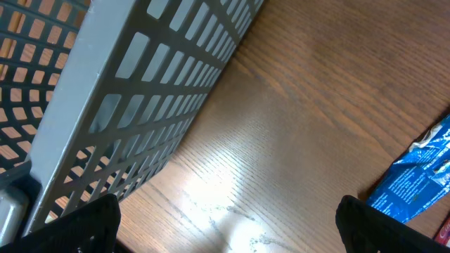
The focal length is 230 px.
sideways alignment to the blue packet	right by 23 cm
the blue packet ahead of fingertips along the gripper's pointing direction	15 cm
